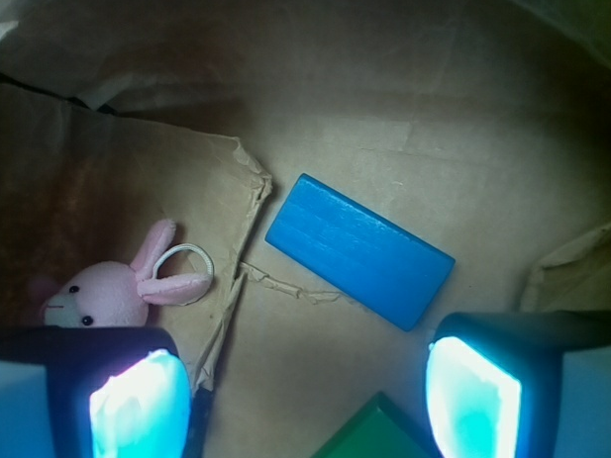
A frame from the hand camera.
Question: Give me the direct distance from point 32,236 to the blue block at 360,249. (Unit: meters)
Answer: roughly 0.154 m

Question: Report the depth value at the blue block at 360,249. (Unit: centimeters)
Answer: 11.7 cm from the camera.

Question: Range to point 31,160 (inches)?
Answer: Close to 5.0 in.

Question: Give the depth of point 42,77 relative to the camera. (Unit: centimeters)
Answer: Approximately 10.9 cm.

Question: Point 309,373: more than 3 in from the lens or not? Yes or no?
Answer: yes

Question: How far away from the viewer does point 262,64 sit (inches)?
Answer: I'd estimate 5.1 in.

